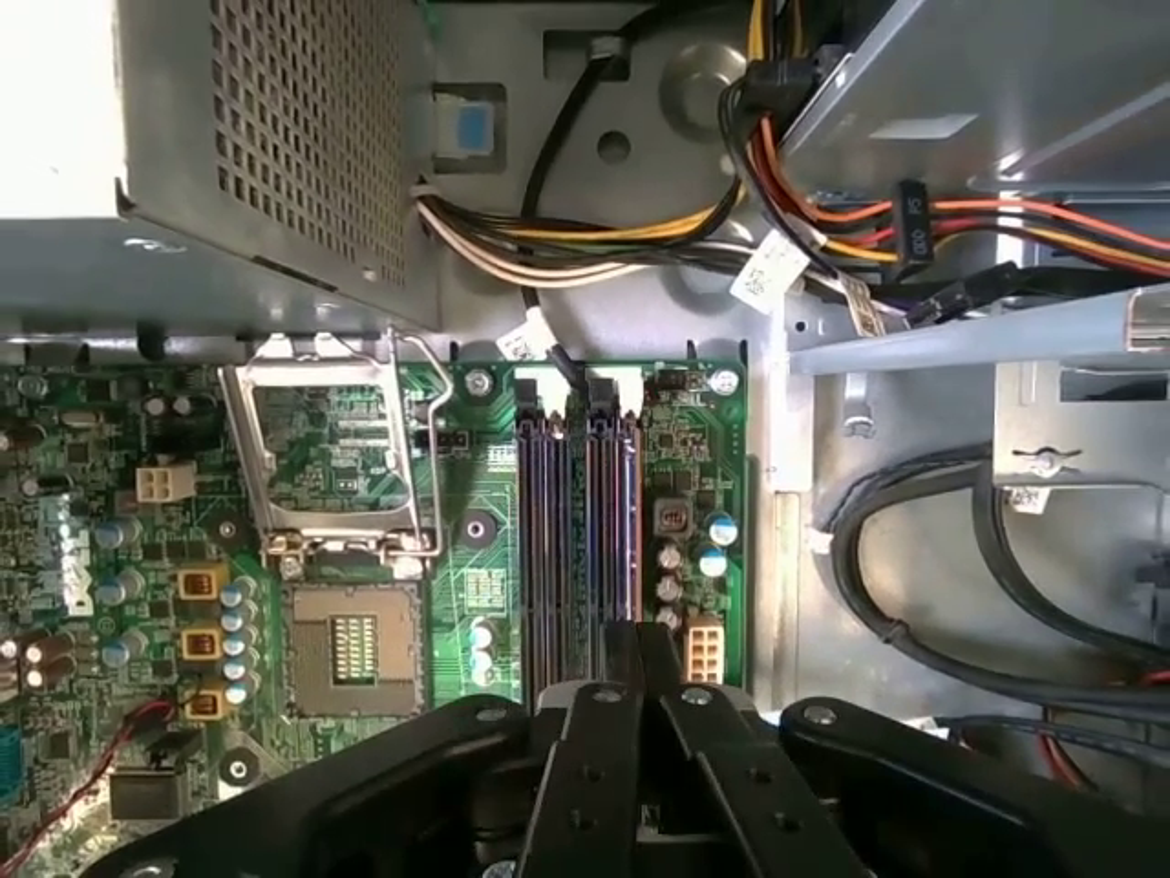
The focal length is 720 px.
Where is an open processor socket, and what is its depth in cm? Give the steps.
Pixel: (355, 648)
Endpoints: (289, 650), (421, 650)
Apparent span = 421 − 289 = 132 px
Physical span ≈ 4.0 cm
Distance = focal length × physical span / apparent span = 720 × 4.0 / 132 = 21.8 cm
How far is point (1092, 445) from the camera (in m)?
0.172
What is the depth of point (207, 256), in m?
0.092
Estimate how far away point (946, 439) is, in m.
0.226
